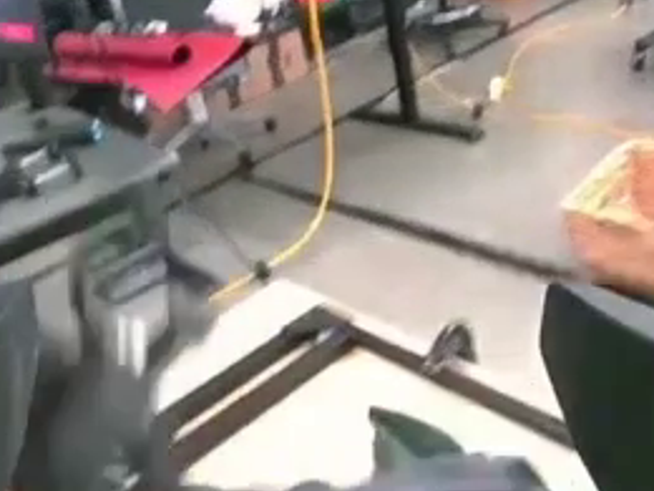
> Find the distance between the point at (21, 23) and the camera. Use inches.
About 41.7 in from the camera.
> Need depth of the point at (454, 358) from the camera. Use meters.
The depth is 0.870 m.
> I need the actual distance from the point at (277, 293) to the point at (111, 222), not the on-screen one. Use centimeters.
About 30.4 cm apart.
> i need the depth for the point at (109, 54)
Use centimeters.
About 288.3 cm.
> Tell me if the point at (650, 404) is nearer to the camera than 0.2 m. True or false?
True
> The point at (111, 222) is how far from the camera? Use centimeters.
Its depth is about 119.0 cm.
